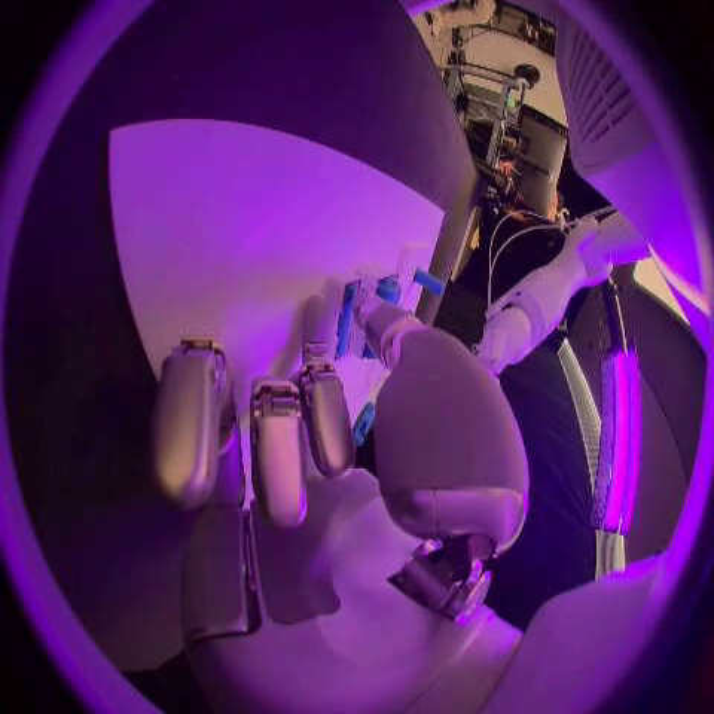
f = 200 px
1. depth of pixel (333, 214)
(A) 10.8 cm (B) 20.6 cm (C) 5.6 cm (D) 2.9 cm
(A) 10.8 cm
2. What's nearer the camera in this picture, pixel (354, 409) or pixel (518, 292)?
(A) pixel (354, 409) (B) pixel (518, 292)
(A) pixel (354, 409)
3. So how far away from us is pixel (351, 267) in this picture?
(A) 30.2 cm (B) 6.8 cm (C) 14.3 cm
(C) 14.3 cm
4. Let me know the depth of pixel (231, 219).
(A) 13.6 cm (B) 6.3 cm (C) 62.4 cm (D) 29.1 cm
(B) 6.3 cm
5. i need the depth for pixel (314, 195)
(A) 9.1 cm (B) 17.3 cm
(A) 9.1 cm
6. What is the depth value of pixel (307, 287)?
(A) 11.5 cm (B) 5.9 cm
(A) 11.5 cm
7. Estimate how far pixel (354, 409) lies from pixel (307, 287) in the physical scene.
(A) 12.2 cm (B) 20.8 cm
(B) 20.8 cm
